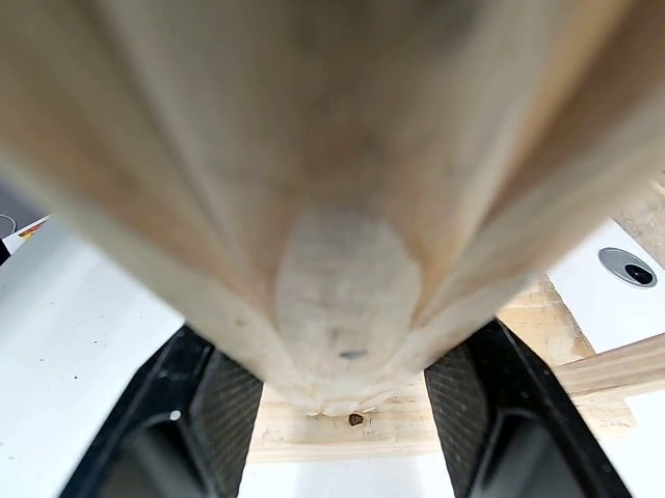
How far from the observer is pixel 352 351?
0.205ft

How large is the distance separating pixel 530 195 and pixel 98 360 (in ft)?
0.828

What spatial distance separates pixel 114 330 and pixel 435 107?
10.02 inches

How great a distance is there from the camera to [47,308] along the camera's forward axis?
0.221m

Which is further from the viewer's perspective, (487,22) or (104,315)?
(104,315)

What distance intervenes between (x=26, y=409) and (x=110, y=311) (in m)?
0.070

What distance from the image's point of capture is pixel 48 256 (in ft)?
0.822

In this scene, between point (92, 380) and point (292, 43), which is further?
point (92, 380)

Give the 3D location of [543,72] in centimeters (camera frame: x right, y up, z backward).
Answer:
(2.2, 2.1, -3.4)

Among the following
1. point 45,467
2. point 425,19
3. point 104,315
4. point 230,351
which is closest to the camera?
point 425,19

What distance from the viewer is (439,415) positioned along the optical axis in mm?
72

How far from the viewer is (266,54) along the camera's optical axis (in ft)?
0.109

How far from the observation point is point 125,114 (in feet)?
0.122

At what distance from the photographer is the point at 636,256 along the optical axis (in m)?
0.355

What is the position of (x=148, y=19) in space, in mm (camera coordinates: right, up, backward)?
(-20, 25, -33)

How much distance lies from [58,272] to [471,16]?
12.37 inches

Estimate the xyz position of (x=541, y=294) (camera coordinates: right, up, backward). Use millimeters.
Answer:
(159, -27, -248)

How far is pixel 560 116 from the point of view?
0.122 feet

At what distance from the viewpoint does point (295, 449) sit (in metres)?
0.182

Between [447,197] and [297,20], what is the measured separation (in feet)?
0.088

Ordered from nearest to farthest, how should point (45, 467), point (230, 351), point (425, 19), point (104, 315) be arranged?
1. point (425, 19)
2. point (230, 351)
3. point (45, 467)
4. point (104, 315)
